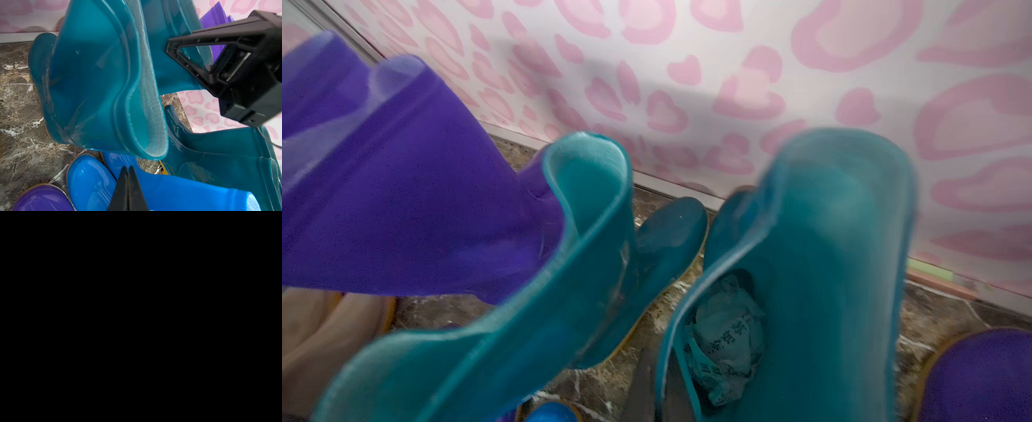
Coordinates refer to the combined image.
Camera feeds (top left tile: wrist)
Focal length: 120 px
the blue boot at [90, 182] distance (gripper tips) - 21 cm
